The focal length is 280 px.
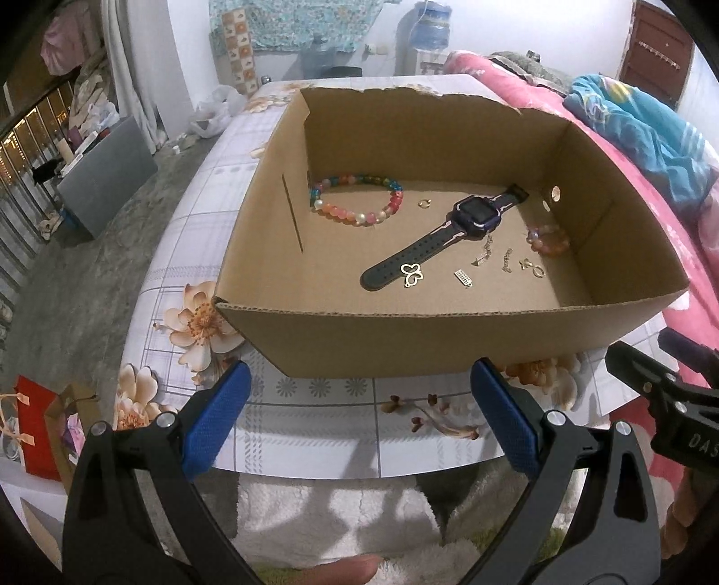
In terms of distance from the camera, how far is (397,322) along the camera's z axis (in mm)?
93

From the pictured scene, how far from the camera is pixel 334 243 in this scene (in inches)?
9.46

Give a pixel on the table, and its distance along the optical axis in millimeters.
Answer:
(314, 405), 172 millimeters

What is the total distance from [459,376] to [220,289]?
6.47 inches

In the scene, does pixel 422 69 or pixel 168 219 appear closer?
pixel 168 219

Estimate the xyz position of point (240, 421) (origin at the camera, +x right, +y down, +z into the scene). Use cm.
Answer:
(-8.5, 9.4, 16.3)

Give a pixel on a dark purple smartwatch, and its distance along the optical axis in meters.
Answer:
(454, 229), 0.241 meters

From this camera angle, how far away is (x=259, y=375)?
0.596 ft

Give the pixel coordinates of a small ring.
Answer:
(425, 204)

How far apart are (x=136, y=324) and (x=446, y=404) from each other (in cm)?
27.5

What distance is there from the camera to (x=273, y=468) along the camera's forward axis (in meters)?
0.15

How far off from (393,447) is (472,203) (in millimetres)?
226

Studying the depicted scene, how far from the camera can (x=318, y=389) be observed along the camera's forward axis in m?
0.18

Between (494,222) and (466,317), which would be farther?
(494,222)

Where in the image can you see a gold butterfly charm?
(413, 273)

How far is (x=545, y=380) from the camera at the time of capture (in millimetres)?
174

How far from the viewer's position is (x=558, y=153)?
231 mm

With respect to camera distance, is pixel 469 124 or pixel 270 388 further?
pixel 469 124

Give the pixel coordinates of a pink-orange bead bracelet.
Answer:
[548,240]

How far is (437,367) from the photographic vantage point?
6.08 inches

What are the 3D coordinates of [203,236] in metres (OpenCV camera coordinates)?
(-0.163, -0.052, 0.249)

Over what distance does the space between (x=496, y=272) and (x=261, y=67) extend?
2162mm

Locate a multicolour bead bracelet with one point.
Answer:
(359, 200)
